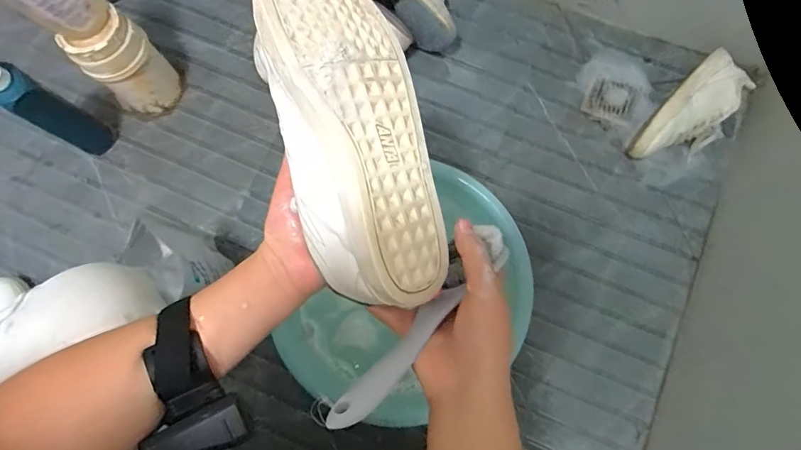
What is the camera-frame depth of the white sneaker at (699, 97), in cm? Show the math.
Edges: (728, 52), (631, 158)
True size across the line of sight ≈ 25.2 cm
Size in the image = √((728 − 631)² + (158 − 52)²) = 144 px
Focal length ≈ 430 px
Distance = focal length × true size / size in the image = 430 × 25.2 / 144 = 75.2 cm
